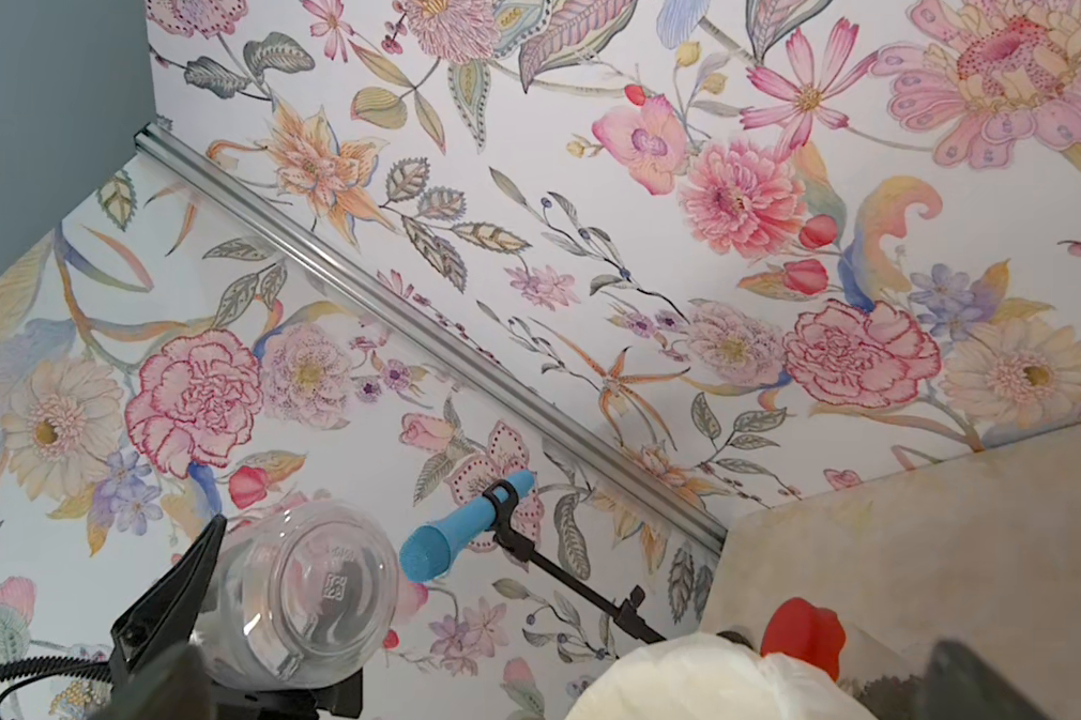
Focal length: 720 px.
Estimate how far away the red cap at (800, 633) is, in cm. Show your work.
Real size ≈ 5.8 cm
Edges: (769, 622), (842, 648)
Size in the image = √((842 - 769)² + (648 - 622)²) = 77 px
Depth = focal length · real size / size in the image = 720 · 5.8 / 77 = 54.2 cm
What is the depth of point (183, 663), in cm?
9.2
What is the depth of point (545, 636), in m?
0.93
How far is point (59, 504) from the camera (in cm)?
78.1
